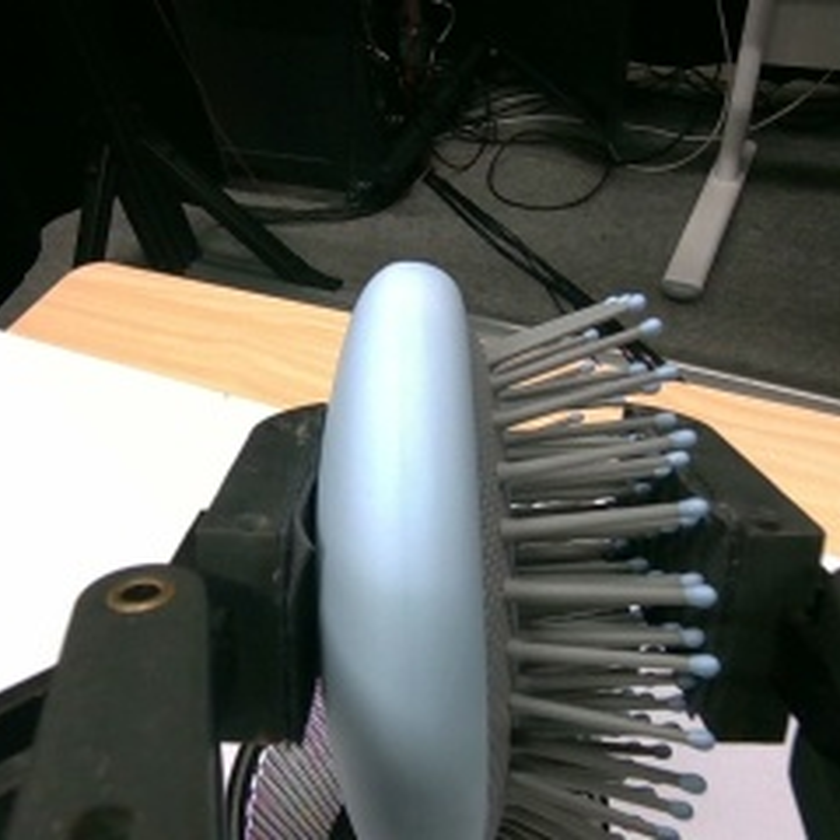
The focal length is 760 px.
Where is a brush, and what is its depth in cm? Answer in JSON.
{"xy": [523, 498], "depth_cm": 9.0}
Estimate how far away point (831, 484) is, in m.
0.351
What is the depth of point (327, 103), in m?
1.479
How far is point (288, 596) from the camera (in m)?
0.073
